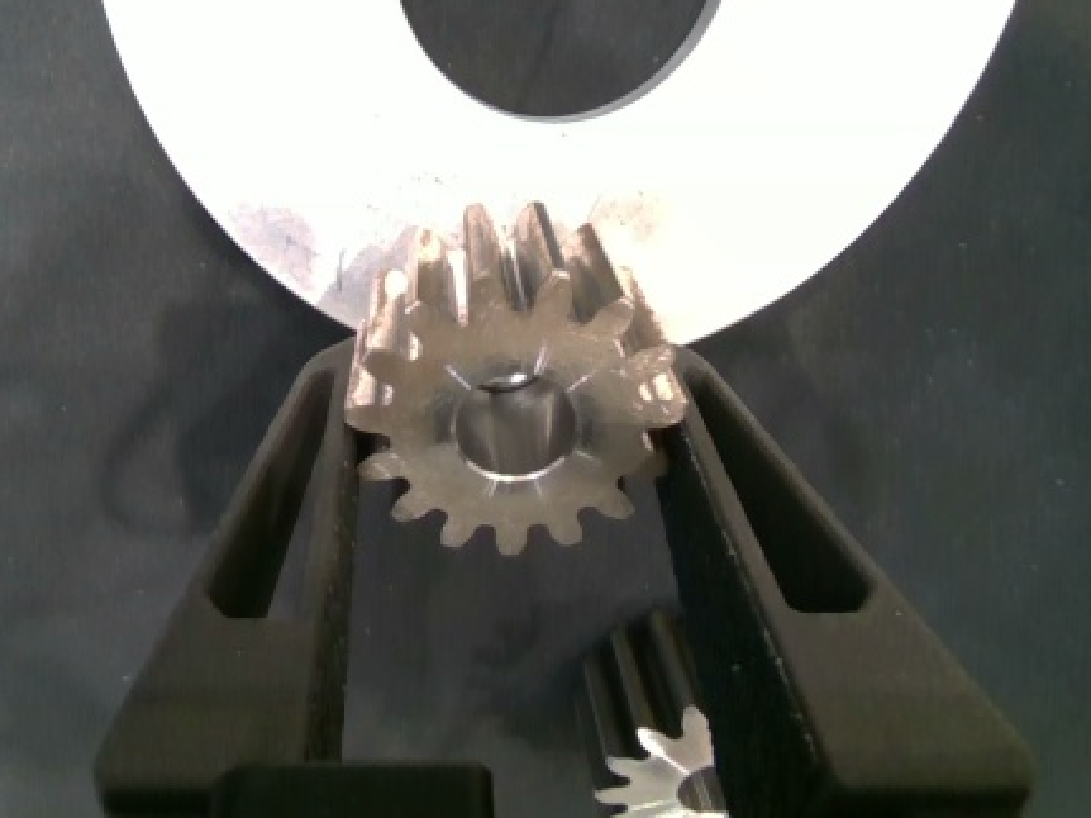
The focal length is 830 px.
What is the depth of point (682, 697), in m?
0.165
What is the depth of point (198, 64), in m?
0.126
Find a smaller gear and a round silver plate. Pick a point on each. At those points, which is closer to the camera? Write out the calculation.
Smaller gear: pixel (507, 429), depth ≈ 10.4 cm
Round silver plate: pixel (236, 176), depth ≈ 13.3 cm
Depths: 10.4 < 13.3
Answer: smaller gear
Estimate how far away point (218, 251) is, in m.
0.145
